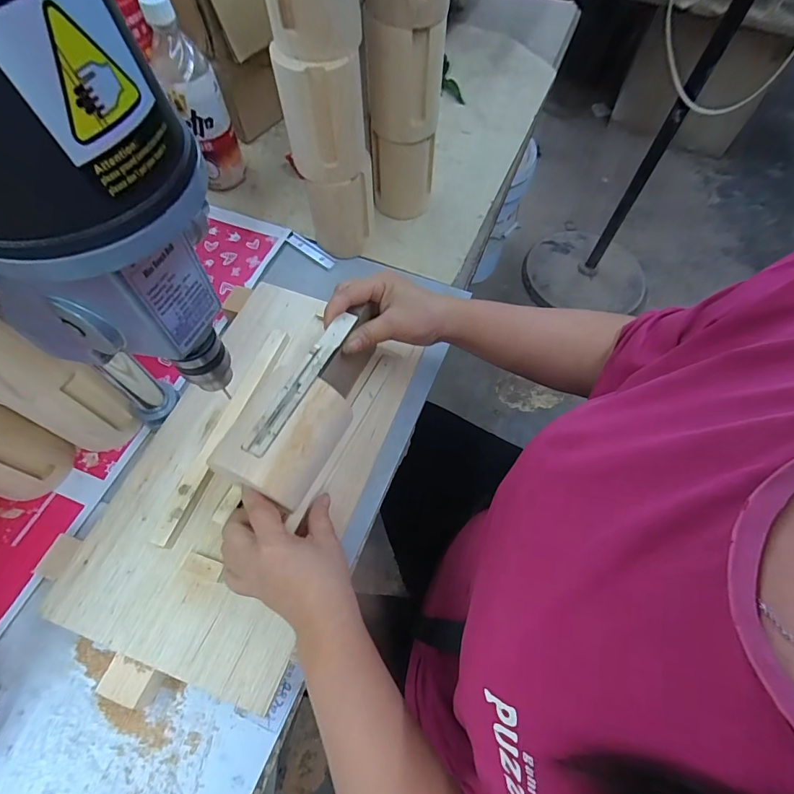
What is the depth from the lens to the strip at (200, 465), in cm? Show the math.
Edges: (279, 331), (157, 547)
Real span across the view ≈ 24.3 cm
Span in the image = √((279 - 157)² + (547 - 331)²) = 248 px
Focal length ≈ 410 px
Distance from the camera = focal length · real span / span in the image = 410 · 24.3 / 248 = 40.2 cm
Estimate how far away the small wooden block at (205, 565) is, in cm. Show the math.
Edges: (184, 562), (222, 574)
Real span across the view ≈ 3.4 cm
Span in the image = √((222 - 184)² + (574 - 562)²) = 40 px
Distance from the camera = focal length · real span / span in the image = 410 · 3.4 / 40 = 34.9 cm
